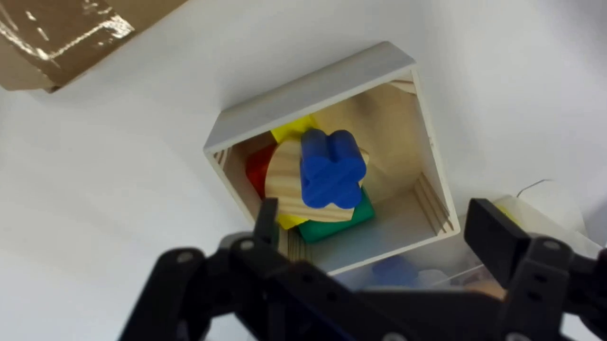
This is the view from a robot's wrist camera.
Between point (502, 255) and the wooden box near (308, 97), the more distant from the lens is the wooden box near (308, 97).
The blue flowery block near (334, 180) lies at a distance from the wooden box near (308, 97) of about 53 mm.
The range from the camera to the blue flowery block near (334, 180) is 205 mm.
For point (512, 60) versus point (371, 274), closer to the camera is point (512, 60).
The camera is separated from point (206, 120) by 262 mm.
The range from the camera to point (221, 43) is 236 mm.
